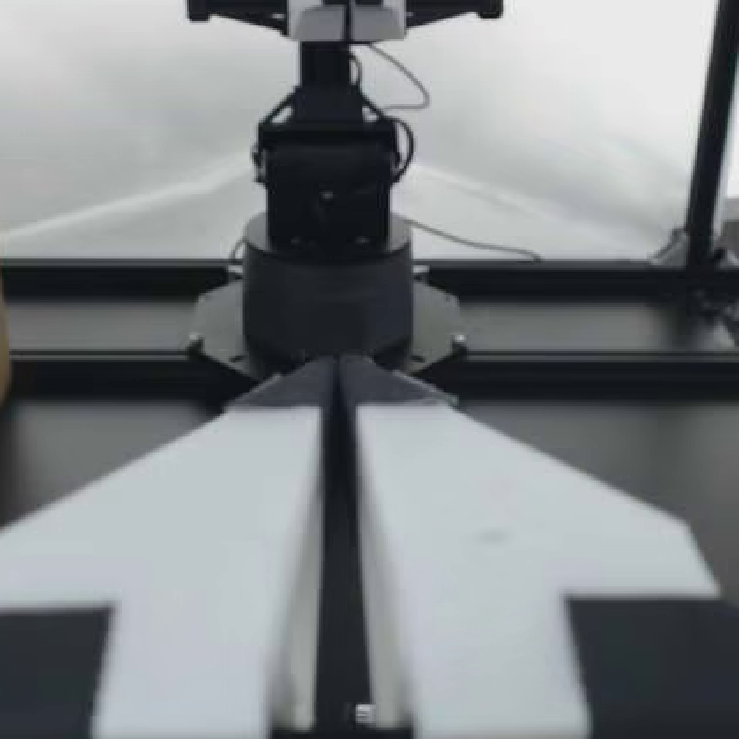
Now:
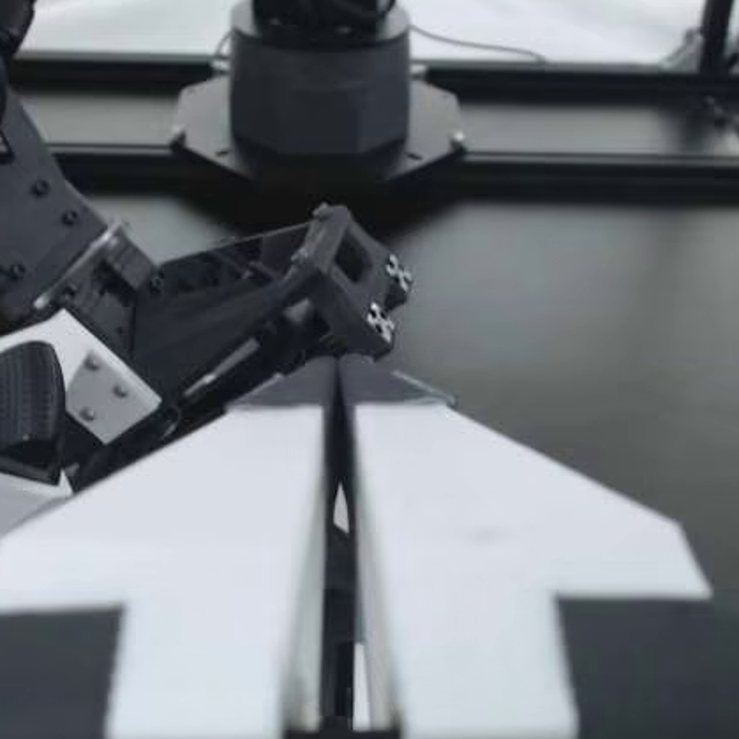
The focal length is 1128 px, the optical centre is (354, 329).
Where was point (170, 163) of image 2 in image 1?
[185, 368]
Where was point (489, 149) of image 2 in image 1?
[489, 348]
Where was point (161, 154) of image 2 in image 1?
[177, 360]
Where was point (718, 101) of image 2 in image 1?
[706, 295]
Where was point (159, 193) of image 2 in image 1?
[173, 397]
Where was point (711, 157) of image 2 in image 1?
[702, 353]
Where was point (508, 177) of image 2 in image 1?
[509, 375]
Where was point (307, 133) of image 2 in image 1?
[317, 339]
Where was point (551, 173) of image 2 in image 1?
[549, 371]
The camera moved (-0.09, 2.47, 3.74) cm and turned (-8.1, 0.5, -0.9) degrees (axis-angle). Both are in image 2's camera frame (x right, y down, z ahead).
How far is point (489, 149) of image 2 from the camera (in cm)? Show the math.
In image 1: (489, 348)
Lens distortion: small
Corrected for the turn = (489, 348) rotated by (8.1, -0.5, 0.9) degrees = (481, 190)
Parallax in y = 190 - 149 = 41 px
Pixels from centre = 190 - 329 = -139 px
Depth = (focal length × move down - pixels from centre × move ahead) / parallax = (1128 × 2.47 - (-139) × 3.74) / 41 = (2786.16 - (-519.86)) / 41 = 3306.02 / 41 = 80.6 cm
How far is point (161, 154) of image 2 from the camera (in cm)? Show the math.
In image 1: (177, 360)
Lens distortion: small
Corrected for the turn = (177, 360) rotated by (8.1, -0.5, 0.9) degrees = (167, 197)
Parallax in y = 197 - 154 = 43 px
Pixels from centre = 197 - 329 = -132 px
Depth = (focal length × move down - pixels from centre × move ahead) / parallax = (1128 × 2.47 - (-132) × 3.74) / 43 = (2786.16 - (-493.68)) / 43 = 3279.84 / 43 = 76.3 cm
